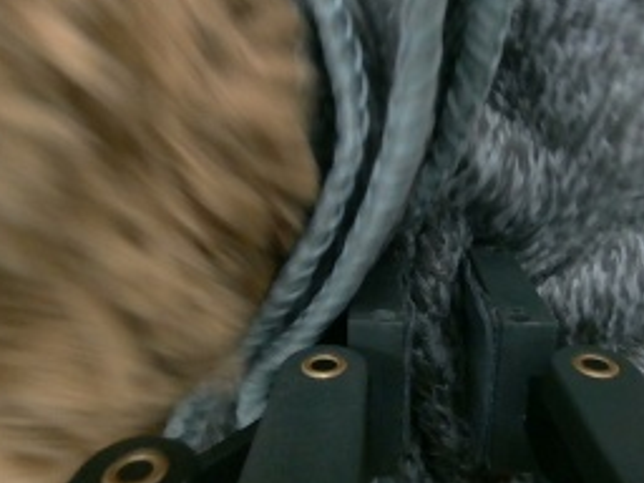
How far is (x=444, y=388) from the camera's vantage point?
9.1 centimetres

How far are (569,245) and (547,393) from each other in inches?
2.14

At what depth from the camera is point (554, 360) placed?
0.069 meters

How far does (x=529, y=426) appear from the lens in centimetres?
7.5

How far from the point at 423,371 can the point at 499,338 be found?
2.1cm

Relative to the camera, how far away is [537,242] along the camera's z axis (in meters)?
0.112

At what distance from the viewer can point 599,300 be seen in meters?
0.107

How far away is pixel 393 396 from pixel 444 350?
18 millimetres

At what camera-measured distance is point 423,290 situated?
0.094 metres

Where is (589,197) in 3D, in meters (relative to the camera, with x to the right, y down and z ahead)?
(0.058, -0.010, 0.112)

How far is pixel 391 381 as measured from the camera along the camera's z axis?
7.7 cm

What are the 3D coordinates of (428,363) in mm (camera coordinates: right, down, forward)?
(18, 21, 91)

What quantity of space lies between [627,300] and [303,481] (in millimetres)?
85

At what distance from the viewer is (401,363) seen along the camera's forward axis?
0.076 m

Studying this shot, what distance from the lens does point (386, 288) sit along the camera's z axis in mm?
85

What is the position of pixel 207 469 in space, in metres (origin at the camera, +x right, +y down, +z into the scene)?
(-0.013, 0.026, 0.064)

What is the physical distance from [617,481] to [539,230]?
0.224 feet

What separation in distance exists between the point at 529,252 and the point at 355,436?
0.070 metres
